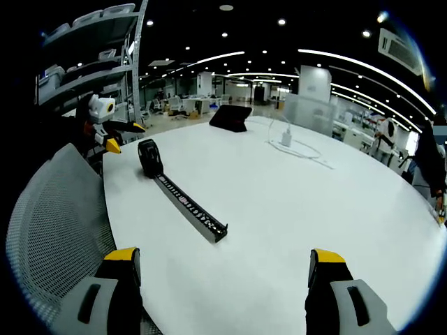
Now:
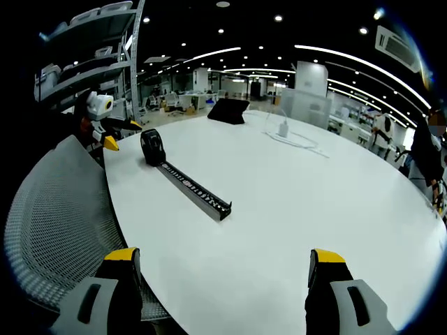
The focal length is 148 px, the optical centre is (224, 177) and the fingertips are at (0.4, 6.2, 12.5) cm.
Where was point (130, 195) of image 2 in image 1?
[127, 207]
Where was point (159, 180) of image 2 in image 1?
[155, 194]
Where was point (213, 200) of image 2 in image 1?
[209, 220]
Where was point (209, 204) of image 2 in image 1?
[204, 225]
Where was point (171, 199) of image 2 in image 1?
[166, 216]
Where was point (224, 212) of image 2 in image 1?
[220, 234]
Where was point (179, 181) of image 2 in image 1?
[175, 197]
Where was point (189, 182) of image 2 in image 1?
[185, 199]
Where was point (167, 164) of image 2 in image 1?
[164, 177]
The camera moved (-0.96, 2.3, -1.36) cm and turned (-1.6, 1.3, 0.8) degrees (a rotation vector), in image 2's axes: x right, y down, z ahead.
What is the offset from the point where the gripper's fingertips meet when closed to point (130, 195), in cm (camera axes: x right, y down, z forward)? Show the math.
Same point in image 1: (127, 207)
Lens distortion: too large to triangulate
Estimated depth ≈ 25.0 cm
Right of the camera ≈ -18.8 cm
Down from the camera ≈ 3.4 cm
Offset = (right, down, depth) - fingertips = (-18.8, 3.4, 25.0) - (0.4, 6.2, 12.5) = (-19.2, -2.8, 12.5) cm
Between the fingers? no
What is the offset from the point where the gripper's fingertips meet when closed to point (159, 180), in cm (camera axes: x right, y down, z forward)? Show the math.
Same point in image 1: (155, 194)
Lens distortion: too large to triangulate
Estimated depth ≈ 29.2 cm
Right of the camera ≈ -13.8 cm
Down from the camera ≈ 0.5 cm
Offset = (right, down, depth) - fingertips = (-13.8, 0.5, 29.2) - (0.4, 6.2, 12.5) = (-14.2, -5.7, 16.7) cm
Between the fingers? no
